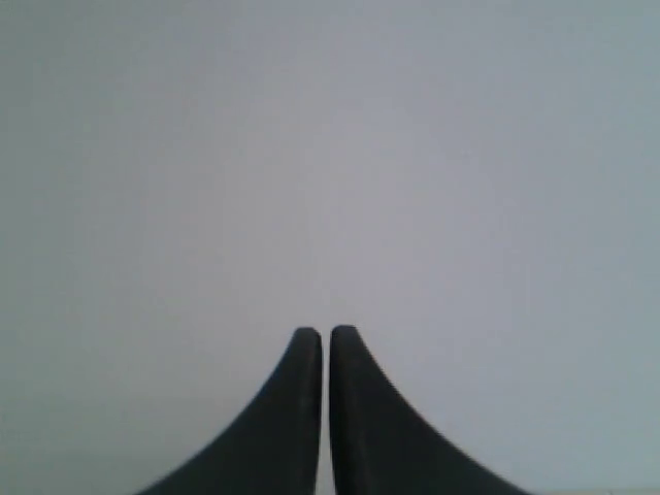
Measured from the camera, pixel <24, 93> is 64 cm away.
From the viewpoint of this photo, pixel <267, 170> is 66 cm away.
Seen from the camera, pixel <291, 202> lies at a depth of 66 cm.
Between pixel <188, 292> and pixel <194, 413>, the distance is 16 cm.
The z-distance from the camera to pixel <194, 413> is 69 cm.
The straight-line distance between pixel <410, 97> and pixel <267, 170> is 21 cm.
